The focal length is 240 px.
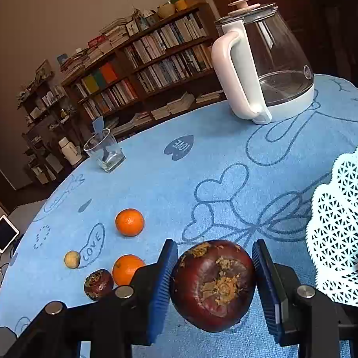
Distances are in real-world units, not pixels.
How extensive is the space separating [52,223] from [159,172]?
0.893ft

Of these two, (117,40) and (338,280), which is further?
(117,40)

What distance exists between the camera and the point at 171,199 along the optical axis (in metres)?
0.34

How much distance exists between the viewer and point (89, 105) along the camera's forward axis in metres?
2.38

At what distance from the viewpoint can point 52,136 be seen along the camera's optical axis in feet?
7.00

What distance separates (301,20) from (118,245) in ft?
6.36

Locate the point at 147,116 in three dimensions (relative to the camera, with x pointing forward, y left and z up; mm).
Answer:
(2224, 311, 589)

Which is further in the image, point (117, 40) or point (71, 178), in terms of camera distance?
point (117, 40)

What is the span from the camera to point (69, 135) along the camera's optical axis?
2.27 meters

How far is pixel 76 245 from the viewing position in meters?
0.37

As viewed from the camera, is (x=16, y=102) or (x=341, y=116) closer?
(x=341, y=116)

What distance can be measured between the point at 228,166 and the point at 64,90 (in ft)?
9.03

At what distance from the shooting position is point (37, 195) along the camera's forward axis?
3366 millimetres

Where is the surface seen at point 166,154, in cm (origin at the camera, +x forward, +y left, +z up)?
(44.8, 2.3, 4.5)

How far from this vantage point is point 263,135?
343mm

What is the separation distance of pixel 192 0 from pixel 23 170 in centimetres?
391.6

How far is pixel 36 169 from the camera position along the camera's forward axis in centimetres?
332.6
